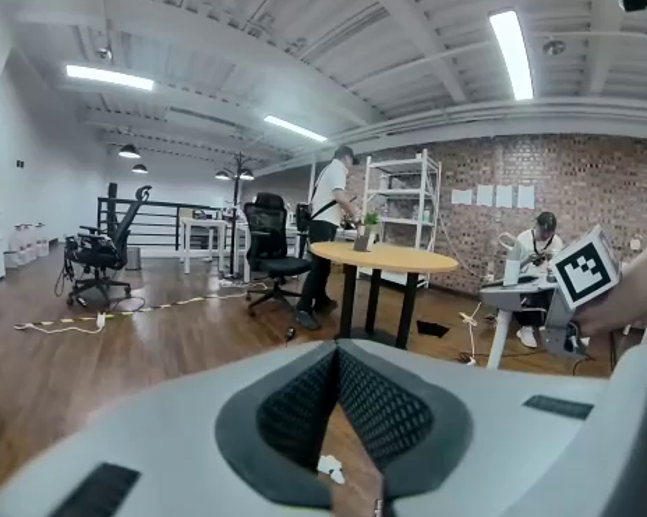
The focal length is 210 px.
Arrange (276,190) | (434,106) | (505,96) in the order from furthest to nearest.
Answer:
(276,190) → (434,106) → (505,96)

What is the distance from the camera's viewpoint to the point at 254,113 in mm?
4449

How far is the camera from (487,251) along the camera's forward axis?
2994mm

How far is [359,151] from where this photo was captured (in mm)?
4920

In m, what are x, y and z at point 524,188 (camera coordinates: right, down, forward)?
(3.237, -1.041, 2.416)

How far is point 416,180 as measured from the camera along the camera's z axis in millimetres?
3832

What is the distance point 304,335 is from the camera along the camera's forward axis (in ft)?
6.724

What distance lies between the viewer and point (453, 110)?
256.3 cm

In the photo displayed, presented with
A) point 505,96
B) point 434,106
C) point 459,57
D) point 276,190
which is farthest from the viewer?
point 276,190

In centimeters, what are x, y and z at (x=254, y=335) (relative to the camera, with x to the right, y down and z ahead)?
(-66.0, 73.9, 196.2)

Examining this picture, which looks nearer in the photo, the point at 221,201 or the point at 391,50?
the point at 391,50

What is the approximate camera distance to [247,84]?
3263mm

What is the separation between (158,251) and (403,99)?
20.073 feet

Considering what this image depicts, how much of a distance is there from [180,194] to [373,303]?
7.420 metres

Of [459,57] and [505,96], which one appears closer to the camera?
[459,57]

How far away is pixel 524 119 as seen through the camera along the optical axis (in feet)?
7.043

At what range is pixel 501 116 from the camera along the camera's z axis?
7.394 feet

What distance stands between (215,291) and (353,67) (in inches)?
160.93

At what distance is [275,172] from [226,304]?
20.111 feet

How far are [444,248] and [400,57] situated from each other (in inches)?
130.90

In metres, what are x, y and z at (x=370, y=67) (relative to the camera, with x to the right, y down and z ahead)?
(0.702, -3.053, 2.526)

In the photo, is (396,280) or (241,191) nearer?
(396,280)

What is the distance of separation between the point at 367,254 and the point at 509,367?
5.713ft
